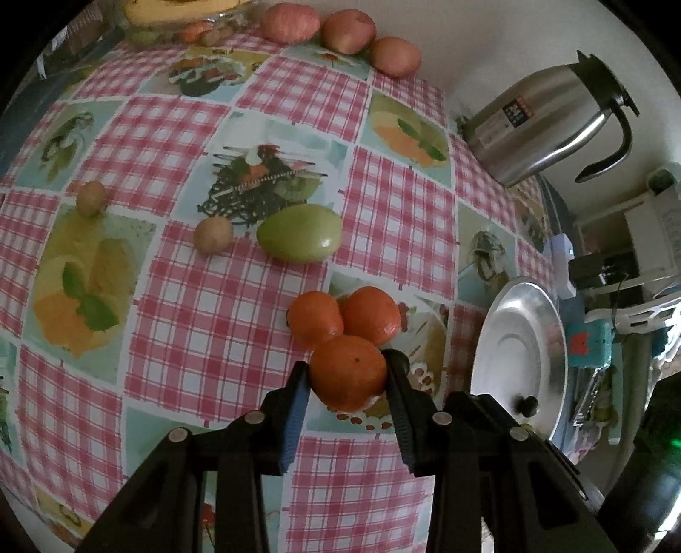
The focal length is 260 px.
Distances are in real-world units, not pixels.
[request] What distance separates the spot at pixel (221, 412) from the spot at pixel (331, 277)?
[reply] Measured point to point, the spot at pixel (221, 412) and the spot at pixel (331, 277) are 11.7cm apart.
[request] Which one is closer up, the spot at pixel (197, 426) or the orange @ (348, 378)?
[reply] The spot at pixel (197, 426) and the orange @ (348, 378) differ in depth, and the closer of them is the orange @ (348, 378).
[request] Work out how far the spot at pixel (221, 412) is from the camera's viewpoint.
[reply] Measured from the camera, the spot at pixel (221, 412) is 13.9cm away.
